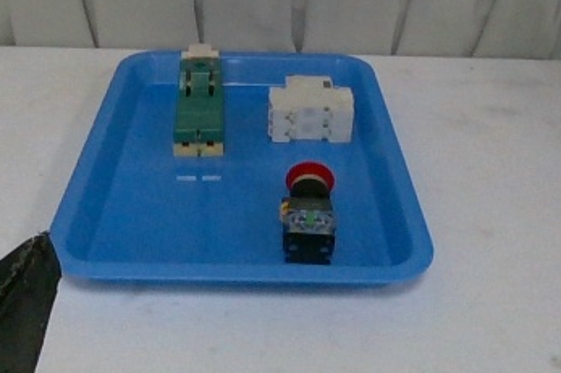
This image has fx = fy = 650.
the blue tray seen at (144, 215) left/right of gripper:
left
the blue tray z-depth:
509 mm
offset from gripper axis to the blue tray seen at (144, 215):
left by 91 mm; down by 259 mm
